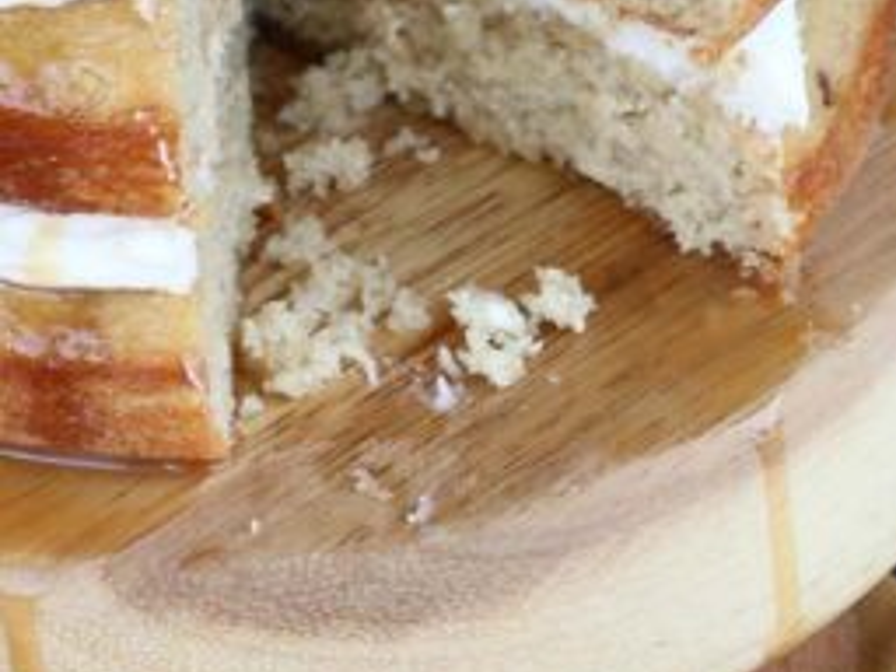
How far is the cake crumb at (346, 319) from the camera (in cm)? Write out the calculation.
Edge pixels: (239, 322), (432, 323)
Actual size ≈ 2.2 cm
Apparent size = √((432 - 239)² + (323 - 322)²) = 193 px
Focal length ≈ 7240 px
Distance = focal length · actual size / apparent size = 7240 · 2.2 / 193 = 82.5 cm
